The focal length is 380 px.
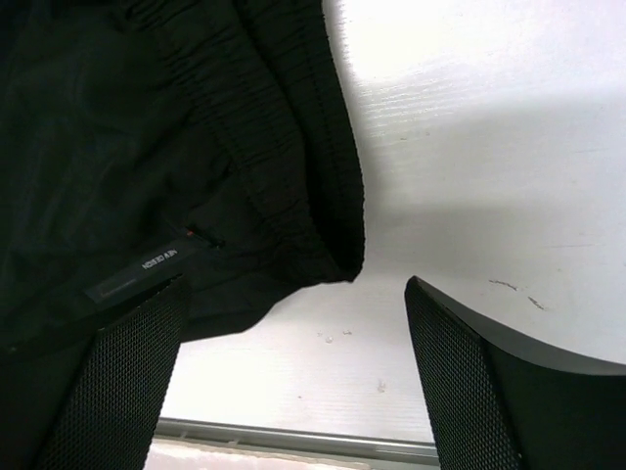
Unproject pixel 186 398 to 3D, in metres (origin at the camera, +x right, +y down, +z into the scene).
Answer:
(-0.114, 0.140, 0.341)

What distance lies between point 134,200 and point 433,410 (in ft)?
0.571

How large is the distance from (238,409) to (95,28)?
29.1 centimetres

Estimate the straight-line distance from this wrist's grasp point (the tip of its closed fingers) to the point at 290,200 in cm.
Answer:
5.2

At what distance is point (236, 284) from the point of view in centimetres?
22.4

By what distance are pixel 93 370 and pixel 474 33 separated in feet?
0.602

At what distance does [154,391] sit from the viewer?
117 mm

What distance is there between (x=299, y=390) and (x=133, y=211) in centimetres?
18.2

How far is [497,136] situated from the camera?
17.9 centimetres

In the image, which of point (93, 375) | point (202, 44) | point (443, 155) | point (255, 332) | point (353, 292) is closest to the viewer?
point (93, 375)

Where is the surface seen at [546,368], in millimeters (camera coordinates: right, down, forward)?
(39, 21, 64)

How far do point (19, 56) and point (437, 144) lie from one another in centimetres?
21.1

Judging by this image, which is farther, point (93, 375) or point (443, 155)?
point (443, 155)

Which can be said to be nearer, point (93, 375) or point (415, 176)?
point (93, 375)

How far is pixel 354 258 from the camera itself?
0.661 feet

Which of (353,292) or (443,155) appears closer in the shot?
(443,155)

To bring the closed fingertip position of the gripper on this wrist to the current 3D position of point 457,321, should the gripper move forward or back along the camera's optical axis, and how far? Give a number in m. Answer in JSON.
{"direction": "back", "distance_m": 0.051}

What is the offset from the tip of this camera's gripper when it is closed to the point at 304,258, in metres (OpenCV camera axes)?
(0.002, -0.008, 0.051)

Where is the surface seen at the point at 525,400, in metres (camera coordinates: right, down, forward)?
(0.038, 0.028, 0.067)

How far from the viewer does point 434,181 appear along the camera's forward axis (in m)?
0.196

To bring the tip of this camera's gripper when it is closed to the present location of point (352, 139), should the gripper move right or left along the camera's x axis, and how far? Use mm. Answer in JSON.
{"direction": "right", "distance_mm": 24}

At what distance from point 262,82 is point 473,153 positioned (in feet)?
0.344

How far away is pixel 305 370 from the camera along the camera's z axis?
0.285 m

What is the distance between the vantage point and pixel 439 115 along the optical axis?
181 mm

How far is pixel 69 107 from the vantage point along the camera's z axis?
0.602ft

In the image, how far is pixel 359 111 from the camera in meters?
0.189

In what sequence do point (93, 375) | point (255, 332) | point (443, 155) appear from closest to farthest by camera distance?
point (93, 375)
point (443, 155)
point (255, 332)
